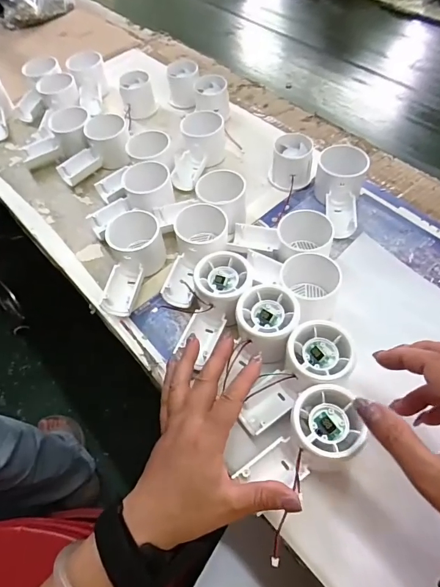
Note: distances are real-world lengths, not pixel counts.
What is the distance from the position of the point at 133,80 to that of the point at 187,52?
19.5 cm

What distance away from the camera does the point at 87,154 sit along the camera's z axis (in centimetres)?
56.7

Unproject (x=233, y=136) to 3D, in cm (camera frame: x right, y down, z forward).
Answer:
(2.0, -23.5, 59.4)

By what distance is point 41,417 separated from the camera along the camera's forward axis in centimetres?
111.0

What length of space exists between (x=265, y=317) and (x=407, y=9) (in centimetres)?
81.2

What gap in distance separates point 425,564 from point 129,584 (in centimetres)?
21.8

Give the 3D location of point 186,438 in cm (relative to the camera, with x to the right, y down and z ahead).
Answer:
(-2.6, 11.1, 30.4)

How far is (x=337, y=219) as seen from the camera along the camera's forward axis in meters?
0.487

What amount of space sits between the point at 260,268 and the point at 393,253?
6.20 inches

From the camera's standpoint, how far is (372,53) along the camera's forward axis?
4.508 ft

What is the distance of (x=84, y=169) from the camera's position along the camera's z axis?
1.822 ft

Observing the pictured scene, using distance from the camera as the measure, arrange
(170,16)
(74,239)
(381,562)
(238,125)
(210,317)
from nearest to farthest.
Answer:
1. (381,562)
2. (210,317)
3. (74,239)
4. (238,125)
5. (170,16)

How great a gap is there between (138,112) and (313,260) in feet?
1.365

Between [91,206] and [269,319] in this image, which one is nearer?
[269,319]

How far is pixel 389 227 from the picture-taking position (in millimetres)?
484

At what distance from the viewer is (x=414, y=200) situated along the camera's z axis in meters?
0.506

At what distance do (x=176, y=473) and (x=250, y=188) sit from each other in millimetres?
375

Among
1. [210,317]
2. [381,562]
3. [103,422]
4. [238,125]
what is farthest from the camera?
[103,422]

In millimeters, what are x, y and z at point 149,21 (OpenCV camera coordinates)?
(-343, -1322, 1926)

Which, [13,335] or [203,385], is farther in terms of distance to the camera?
[13,335]

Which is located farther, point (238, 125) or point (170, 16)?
point (170, 16)

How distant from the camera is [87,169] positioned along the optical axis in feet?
1.827

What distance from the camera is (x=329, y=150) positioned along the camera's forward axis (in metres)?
0.485
